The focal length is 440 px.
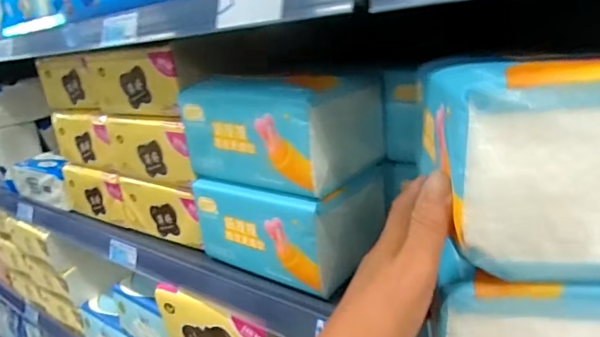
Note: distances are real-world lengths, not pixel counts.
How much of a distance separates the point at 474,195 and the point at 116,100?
0.571m

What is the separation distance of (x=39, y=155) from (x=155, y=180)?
0.524 meters

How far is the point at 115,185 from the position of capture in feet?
2.485

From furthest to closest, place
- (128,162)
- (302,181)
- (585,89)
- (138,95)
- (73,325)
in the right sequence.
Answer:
(73,325) > (128,162) > (138,95) > (302,181) > (585,89)

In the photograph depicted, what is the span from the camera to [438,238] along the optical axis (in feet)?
0.866

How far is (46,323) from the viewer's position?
1.226 m

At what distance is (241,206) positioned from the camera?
55.1 cm

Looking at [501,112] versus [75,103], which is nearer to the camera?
[501,112]

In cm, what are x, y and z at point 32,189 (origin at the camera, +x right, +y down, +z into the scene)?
(-58.3, 4.6, 96.7)

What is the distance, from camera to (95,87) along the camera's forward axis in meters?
0.693

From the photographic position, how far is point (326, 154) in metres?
0.482

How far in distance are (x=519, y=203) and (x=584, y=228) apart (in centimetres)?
3.8

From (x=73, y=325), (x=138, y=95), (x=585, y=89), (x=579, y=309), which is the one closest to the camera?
(x=585, y=89)

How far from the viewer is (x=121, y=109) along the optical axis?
26.24 inches

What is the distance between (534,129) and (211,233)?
1.516ft

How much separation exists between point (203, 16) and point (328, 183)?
230 millimetres

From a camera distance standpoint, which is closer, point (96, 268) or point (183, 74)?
point (183, 74)

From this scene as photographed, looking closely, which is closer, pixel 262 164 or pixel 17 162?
pixel 262 164

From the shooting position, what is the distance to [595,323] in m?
0.266

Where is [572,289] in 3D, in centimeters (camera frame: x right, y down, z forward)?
(16.1, 7.1, 26.2)

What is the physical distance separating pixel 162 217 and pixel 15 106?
0.564 m

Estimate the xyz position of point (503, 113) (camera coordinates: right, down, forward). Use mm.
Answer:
(108, -29, 234)

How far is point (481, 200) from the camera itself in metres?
0.249
